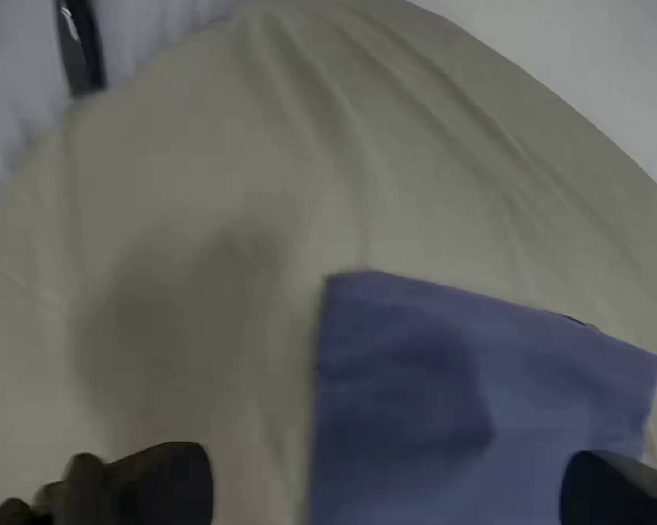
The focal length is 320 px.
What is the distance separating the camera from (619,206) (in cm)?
38.4

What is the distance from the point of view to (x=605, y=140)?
0.636 meters

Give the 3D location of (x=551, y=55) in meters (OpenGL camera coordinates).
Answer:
(0.571, 0.606, -0.629)

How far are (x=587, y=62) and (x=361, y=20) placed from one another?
0.677 m

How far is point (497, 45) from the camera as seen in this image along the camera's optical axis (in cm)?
68.3

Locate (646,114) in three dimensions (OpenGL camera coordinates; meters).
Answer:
(0.911, 0.502, -0.575)

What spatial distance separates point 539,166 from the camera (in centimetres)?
33.7

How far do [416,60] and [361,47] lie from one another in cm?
8.6

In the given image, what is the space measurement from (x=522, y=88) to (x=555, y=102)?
0.534ft

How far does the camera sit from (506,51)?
685 millimetres

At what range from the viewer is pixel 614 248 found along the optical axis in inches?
12.06

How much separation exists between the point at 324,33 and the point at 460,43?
0.381 metres

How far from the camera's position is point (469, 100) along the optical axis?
0.376m

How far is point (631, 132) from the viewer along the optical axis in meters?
0.642

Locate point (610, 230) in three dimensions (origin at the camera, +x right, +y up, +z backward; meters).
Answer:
(0.380, 0.058, -0.324)

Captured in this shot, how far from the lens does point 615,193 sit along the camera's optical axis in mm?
413

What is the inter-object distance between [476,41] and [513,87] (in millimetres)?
287
